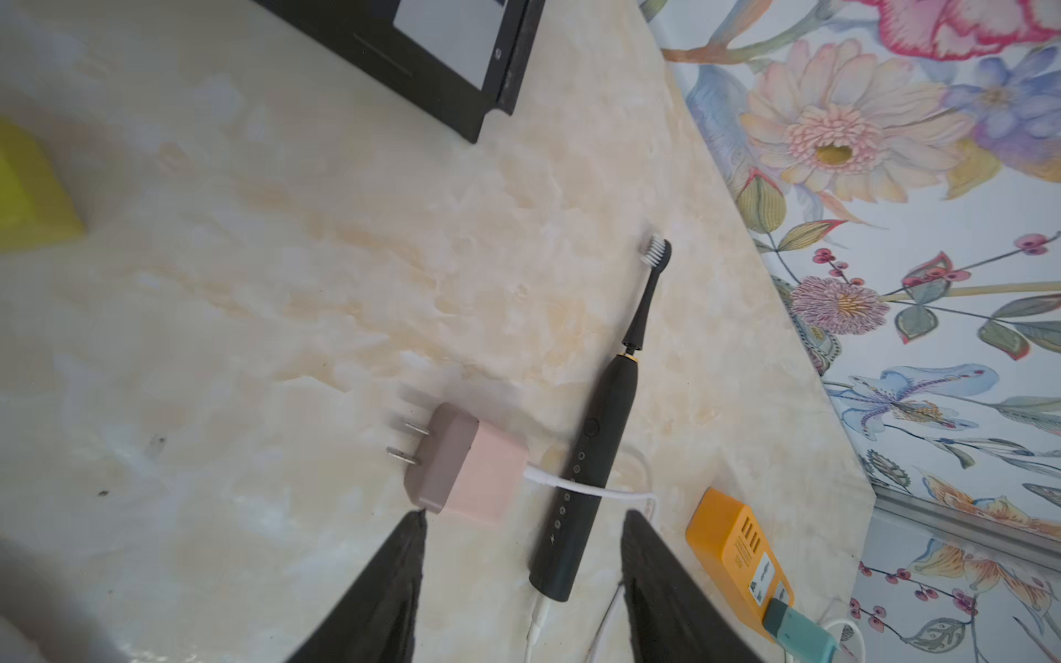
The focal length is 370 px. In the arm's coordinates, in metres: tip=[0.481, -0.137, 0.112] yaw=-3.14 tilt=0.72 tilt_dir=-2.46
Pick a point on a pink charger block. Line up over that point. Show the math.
Pink charger block: pixel (466, 477)
Where the gripper would land: (407, 429)
Offset right in the image ≈ 0.018 m
Offset up in the image ≈ -0.016 m
Image right, in the arm's axes = (cos(yaw), sin(yaw)) = (cos(-3.14), sin(-3.14)) = (-1.000, -0.002)
Image up, in the arm's axes = (-sin(yaw), cos(yaw)) = (0.002, -1.000)
Move = offset right · image right + offset up · image up = 0.018 · (-1.000, -0.002) + (-0.016) · (0.002, -1.000) = (-0.018, 0.016) m
Goal = tip + move = (0.481, -0.137) + (-0.018, 0.016) = (0.463, -0.121) m
Length of the move = √((-0.018)² + 0.016²) = 0.024 m
Already lined up (within 0.02 m)? 0.024 ≥ 0.02, so no
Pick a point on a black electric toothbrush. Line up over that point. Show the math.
Black electric toothbrush: pixel (572, 512)
Where the gripper would land: (407, 429)
Offset right in the image ≈ 0.088 m
Offset up in the image ≈ -0.055 m
Image right, in the arm's axes = (cos(yaw), sin(yaw)) = (cos(-3.14), sin(-3.14)) = (-1.000, -0.002)
Image up, in the arm's axes = (-sin(yaw), cos(yaw)) = (0.002, -1.000)
Move = offset right · image right + offset up · image up = 0.088 · (-1.000, -0.002) + (-0.055) · (0.002, -1.000) = (-0.088, 0.055) m
Goal = tip + move = (0.481, -0.137) + (-0.088, 0.055) = (0.393, -0.082) m
Length of the move = √((-0.088)² + 0.055²) = 0.104 m
Already lined up (within 0.02 m)? 0.104 ≥ 0.02, so no
